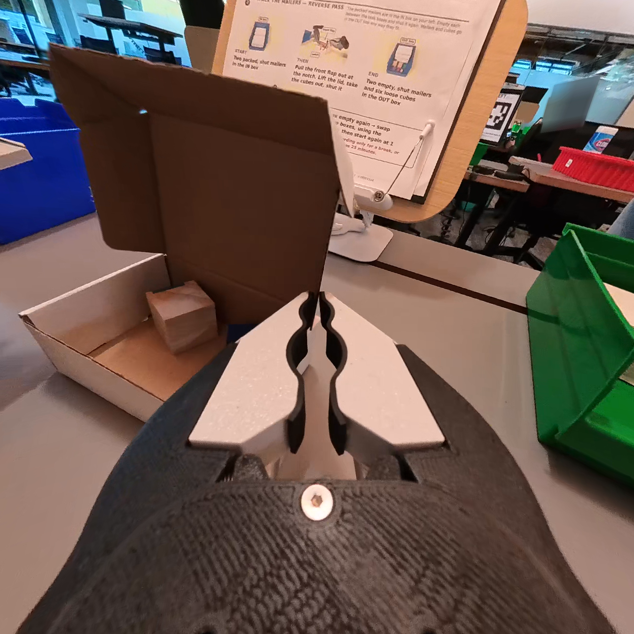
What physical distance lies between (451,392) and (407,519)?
0.130 feet

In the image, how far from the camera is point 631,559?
0.156 m

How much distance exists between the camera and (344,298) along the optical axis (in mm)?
318

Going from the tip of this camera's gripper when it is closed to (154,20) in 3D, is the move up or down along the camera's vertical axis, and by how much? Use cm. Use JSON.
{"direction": "up", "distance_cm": 500.4}

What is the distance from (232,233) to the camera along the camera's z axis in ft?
0.627

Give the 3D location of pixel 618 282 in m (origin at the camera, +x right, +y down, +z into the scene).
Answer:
(0.378, -0.043, 0.333)

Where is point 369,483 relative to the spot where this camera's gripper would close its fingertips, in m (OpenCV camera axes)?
(0.010, 0.047, -0.100)

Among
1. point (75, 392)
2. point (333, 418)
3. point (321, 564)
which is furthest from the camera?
point (75, 392)

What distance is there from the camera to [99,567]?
45mm

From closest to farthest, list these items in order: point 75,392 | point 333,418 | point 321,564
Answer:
point 321,564 < point 333,418 < point 75,392

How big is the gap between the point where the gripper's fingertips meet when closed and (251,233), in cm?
7.1

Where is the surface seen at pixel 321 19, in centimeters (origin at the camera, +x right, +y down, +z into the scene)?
(0.5, -33.6, 30.0)

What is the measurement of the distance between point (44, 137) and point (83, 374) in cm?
31.2

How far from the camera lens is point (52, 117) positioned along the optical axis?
1.501 ft

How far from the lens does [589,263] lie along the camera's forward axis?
9.26 inches

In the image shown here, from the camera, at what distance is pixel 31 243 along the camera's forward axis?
12.06 inches

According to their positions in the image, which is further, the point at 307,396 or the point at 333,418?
the point at 307,396

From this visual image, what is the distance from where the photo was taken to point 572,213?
1294 millimetres

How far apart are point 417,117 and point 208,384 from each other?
34.7 centimetres

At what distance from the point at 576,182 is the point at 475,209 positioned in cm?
47.2

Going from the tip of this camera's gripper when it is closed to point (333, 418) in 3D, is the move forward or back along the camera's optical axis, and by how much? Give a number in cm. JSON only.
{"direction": "back", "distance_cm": 8.0}

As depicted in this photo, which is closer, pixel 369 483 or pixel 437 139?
pixel 369 483

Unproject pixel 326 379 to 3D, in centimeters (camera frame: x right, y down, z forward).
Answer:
(0.8, 5.2, 22.4)

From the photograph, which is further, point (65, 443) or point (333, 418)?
point (65, 443)

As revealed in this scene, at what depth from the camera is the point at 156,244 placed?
0.706 feet

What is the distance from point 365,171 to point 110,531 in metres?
0.343

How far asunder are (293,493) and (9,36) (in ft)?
18.879
